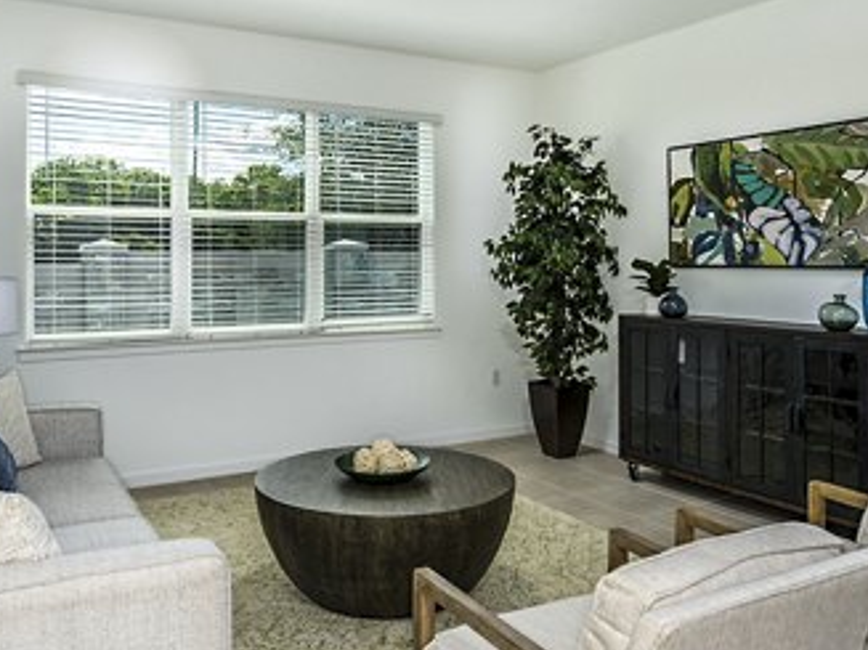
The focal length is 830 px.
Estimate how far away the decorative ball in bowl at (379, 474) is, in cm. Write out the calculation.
Edges: (336, 466), (430, 461)
Actual size ≈ 36.1 cm
Size in the image = √((430 − 336)² + (466 − 461)²) = 94 px
Distance = focal length × actual size ÷ size in the image = 830 × 36.1 ÷ 94 = 318.8 cm
